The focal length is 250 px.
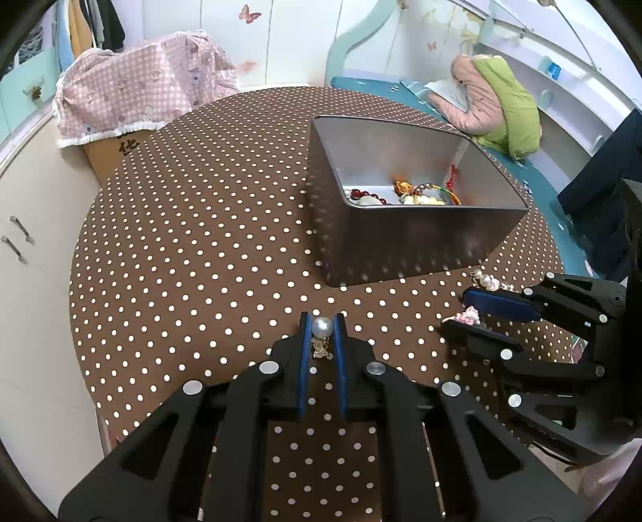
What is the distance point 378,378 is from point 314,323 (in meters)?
0.055

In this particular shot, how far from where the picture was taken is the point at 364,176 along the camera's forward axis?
19.9 centimetres

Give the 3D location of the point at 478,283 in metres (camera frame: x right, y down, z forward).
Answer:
(0.125, 0.020, 0.167)

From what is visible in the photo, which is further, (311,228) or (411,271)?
(311,228)

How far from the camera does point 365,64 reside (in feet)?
3.996

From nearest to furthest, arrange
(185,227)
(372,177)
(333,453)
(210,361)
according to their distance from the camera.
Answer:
1. (333,453)
2. (210,361)
3. (185,227)
4. (372,177)

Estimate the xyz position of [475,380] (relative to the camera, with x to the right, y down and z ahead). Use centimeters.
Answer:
(10.1, 7.9, 12.4)

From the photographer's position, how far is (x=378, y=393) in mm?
70

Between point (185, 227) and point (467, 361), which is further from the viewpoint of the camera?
point (185, 227)

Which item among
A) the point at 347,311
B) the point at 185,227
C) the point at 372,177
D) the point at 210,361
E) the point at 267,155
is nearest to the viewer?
the point at 210,361

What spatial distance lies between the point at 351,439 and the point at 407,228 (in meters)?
0.113

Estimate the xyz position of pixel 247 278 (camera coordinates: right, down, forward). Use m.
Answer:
(-0.046, 0.013, 0.150)

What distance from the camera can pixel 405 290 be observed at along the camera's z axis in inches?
6.20

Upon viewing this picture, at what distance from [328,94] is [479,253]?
13.84 inches

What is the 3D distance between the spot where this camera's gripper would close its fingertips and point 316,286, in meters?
0.028

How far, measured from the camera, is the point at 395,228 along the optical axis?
114mm

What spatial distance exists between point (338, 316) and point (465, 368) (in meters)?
0.096

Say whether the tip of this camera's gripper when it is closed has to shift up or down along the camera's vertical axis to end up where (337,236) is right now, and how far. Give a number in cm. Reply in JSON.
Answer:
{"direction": "up", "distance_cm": 4.6}

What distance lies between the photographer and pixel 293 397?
0.229ft

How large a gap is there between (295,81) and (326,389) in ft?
5.421

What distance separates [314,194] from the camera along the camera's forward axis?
0.528ft

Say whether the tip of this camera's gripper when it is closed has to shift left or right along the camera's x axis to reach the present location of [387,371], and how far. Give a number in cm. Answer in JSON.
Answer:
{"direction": "right", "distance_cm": 2.3}

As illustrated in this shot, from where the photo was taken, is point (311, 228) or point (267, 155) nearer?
point (311, 228)

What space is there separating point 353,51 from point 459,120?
30.60 inches

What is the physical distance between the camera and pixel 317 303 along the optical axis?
0.478 feet

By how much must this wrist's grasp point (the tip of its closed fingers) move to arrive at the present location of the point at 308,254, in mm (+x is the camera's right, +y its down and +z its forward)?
(-8, -38, 35)

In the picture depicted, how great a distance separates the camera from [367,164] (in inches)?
7.46
